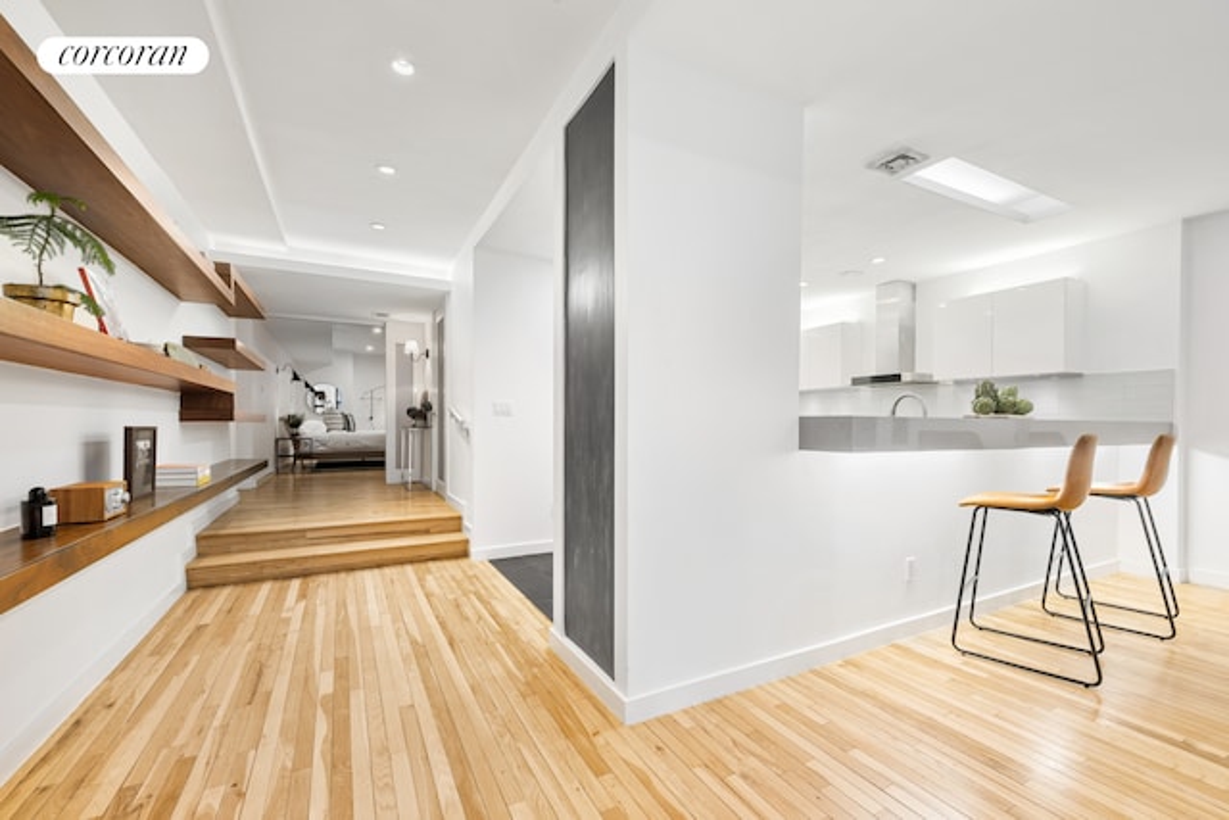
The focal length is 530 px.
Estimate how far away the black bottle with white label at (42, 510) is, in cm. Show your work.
Opposite edges: (40, 486), (40, 538)
Actual span ≈ 16.7 cm
Span in the image = 538 − 486 = 52 px
Distance from the camera = focal length × actual span / span in the image = 530 × 16.7 / 52 = 170.2 cm
